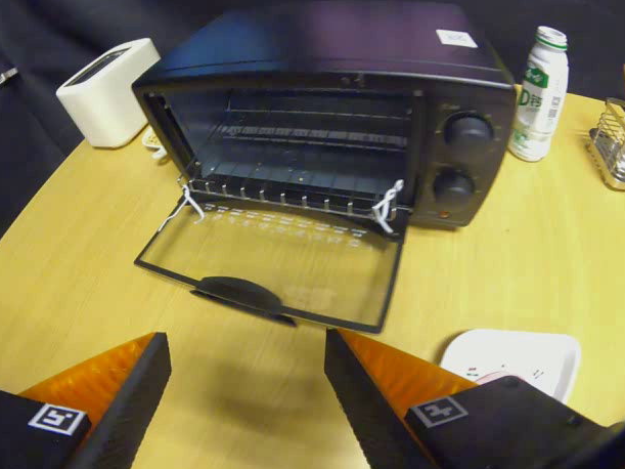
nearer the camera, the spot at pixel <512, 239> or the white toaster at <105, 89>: The spot at pixel <512, 239>.
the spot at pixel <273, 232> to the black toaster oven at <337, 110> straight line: 19.2 centimeters.
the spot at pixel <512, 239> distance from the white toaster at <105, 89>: 62.7 centimeters.
